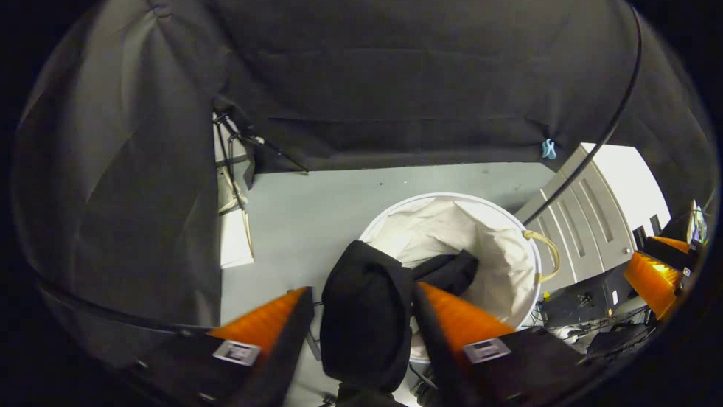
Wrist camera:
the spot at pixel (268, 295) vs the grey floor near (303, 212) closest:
The spot at pixel (268, 295).
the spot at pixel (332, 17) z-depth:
0.444 m.
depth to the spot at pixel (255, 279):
0.754 m.
